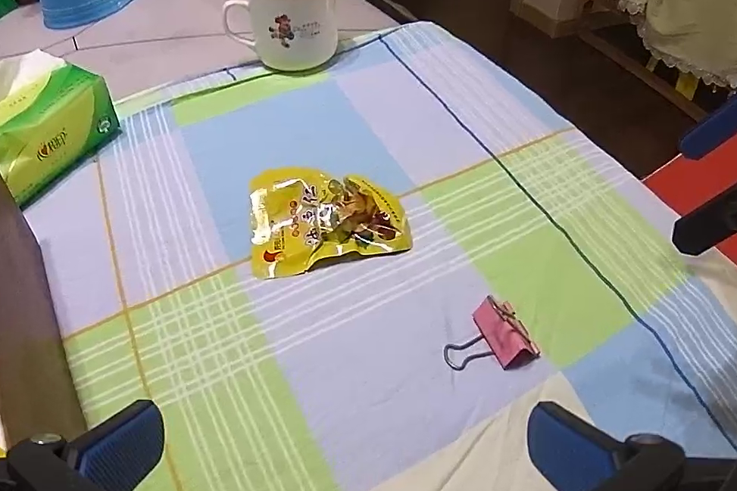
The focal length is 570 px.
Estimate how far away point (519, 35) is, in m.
2.153
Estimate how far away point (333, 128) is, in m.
0.466
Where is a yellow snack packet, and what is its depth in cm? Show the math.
Location: (327, 223)
Opposite edges: (250, 228), (399, 202)
Apparent size = √((399 - 250)² + (228 - 202)²) = 151 px
Actual size ≈ 10.5 cm
Distance from the camera = focal length · actual size / apparent size = 570 · 10.5 / 151 = 39.6 cm
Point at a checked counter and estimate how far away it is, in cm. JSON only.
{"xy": [236, 439], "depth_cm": 29.4}
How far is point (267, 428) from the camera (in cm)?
29.9
